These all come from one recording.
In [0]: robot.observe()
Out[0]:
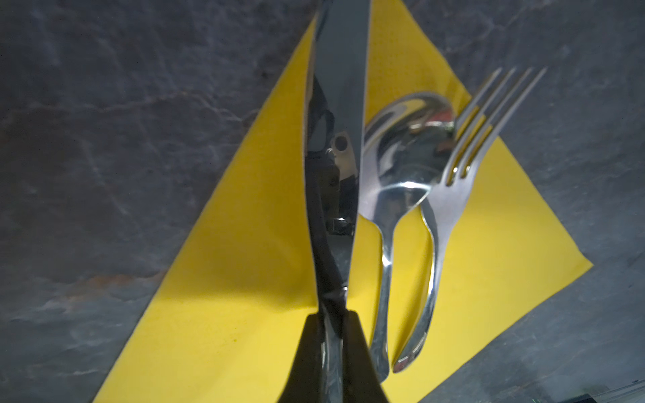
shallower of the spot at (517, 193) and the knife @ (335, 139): the knife @ (335, 139)
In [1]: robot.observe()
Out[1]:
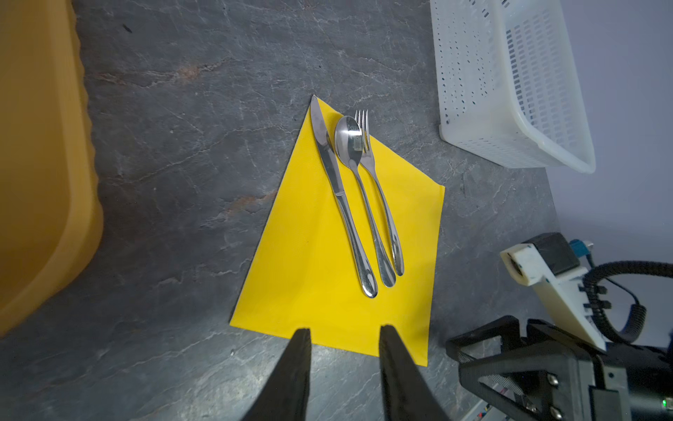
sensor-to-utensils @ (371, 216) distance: 240 mm
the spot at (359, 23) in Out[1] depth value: 290 mm
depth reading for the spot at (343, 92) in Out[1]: 256 mm
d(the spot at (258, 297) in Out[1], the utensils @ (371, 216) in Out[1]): 124 mm
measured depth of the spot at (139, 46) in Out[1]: 164 mm
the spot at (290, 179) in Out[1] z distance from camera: 206 mm
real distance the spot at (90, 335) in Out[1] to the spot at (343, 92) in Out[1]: 262 mm
